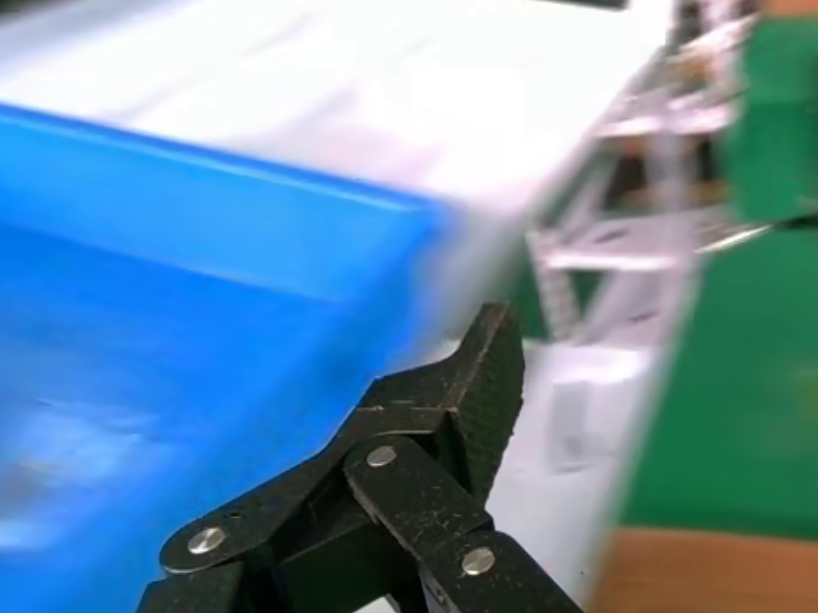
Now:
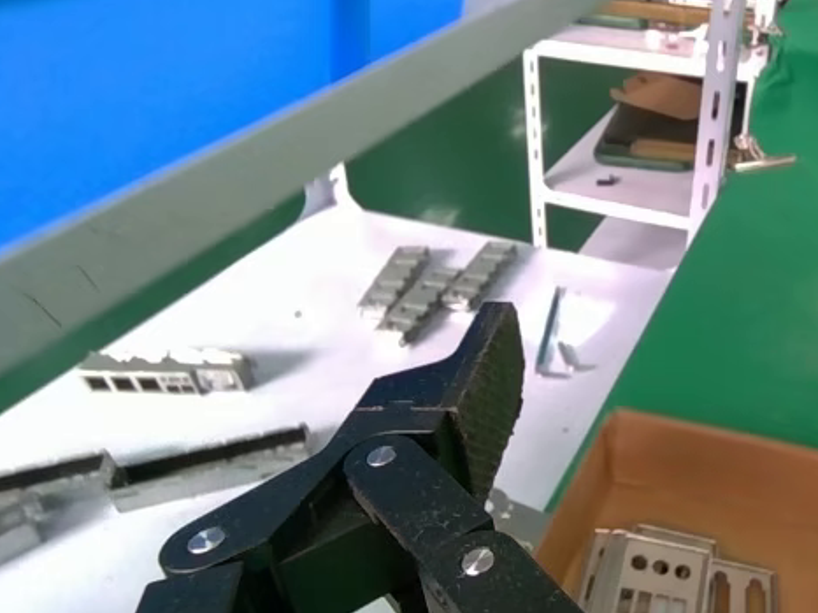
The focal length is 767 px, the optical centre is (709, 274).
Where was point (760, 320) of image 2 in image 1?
[744, 410]
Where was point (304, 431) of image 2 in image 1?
hidden
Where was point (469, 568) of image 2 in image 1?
on the gripper
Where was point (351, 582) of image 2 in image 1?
on the gripper
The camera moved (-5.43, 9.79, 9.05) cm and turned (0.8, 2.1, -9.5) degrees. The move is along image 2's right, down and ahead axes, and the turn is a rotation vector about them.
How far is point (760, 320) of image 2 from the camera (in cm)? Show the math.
Same point in image 1: (744, 410)
Lens distortion: small
With the camera's turn undone = (744, 410) rotated by (-0.8, -2.1, 9.5) degrees = (692, 423)
Disparity in y = 423 − 320 = 103 px
Pixels from centre = 423 − 274 = 149 px
Depth = (focal length × move down − pixels from centre × move ahead) / disparity = (767 × 9.79 − 149 × 9.05) / 103 = (7508.93 − 1348.45) / 103 = 6160.48 / 103 = 59.8 cm
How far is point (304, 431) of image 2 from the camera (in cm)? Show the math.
Same point in image 1: hidden, so can't triangulate
Depth by eye ≈ 58.8 cm
